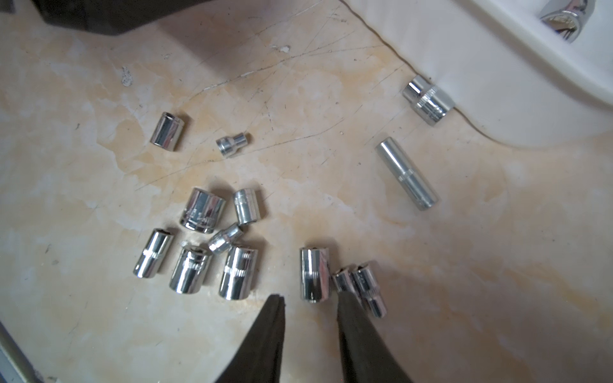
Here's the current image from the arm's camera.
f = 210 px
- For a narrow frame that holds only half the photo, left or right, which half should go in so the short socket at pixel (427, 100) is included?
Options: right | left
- right
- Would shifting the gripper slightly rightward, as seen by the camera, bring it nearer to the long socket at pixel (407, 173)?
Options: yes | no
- yes
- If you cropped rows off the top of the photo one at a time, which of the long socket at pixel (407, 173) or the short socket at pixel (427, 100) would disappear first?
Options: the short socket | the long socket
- the short socket
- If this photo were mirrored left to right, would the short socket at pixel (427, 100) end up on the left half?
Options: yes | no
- yes
